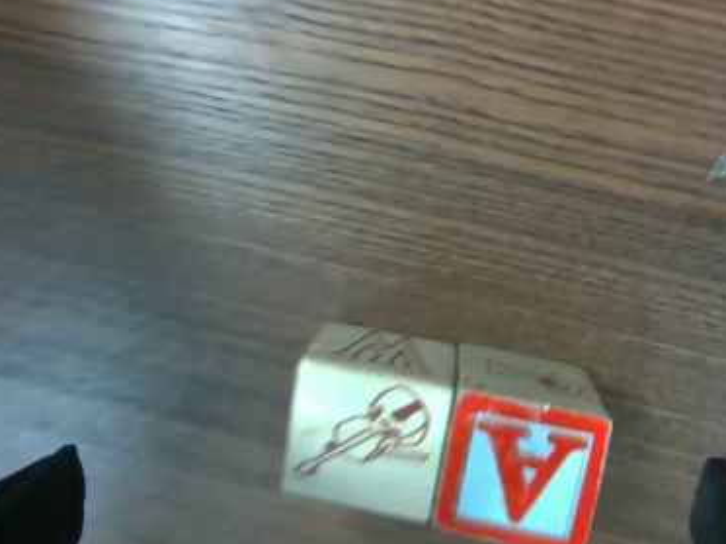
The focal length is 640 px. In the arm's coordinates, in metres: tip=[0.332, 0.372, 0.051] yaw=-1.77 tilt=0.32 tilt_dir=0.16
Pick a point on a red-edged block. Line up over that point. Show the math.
Red-edged block: at (525, 449)
Spot straight below the gripper: (406, 411)
Gap right in the picture ≈ 0.024 m
Gap up in the picture ≈ -0.006 m
Picture right, in the arm's axes = (cos(yaw), sin(yaw)) = (cos(-1.77), sin(-1.77)) = (-0.198, -0.980)
Picture up, in the arm's axes = (-sin(yaw), cos(yaw)) = (0.980, -0.198)
Move = gap right × picture right + gap up × picture up = 0.024 × (-0.198, -0.980) + (-0.006) × (0.980, -0.198) = (-0.011, -0.022) m
New position = tip + move = (0.332, 0.372) + (-0.011, -0.022) = (0.321, 0.350) m
Length of the move = √((-0.011)² + (-0.022)²) = 0.025 m
Already lined up (within 0.02 m)? 0.025 ≥ 0.02, so no
